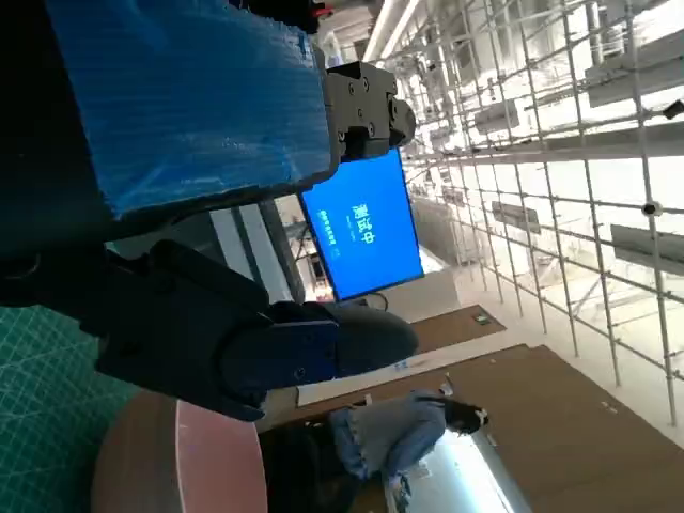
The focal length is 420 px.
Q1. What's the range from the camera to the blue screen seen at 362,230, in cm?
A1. 143.0

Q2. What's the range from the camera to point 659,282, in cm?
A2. 282.0

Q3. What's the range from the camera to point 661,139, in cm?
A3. 242.7

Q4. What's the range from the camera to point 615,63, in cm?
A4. 257.8

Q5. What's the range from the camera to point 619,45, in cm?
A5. 256.4

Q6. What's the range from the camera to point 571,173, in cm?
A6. 335.0

